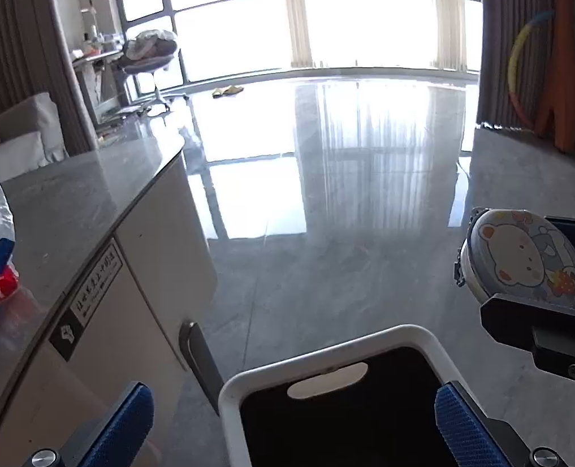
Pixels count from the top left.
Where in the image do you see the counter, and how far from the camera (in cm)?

<81, 207>, 34.0 cm

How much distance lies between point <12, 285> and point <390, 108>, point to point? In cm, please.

Best guess: 220.6 cm.

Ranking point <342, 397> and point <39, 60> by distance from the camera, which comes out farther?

My answer is point <39, 60>.

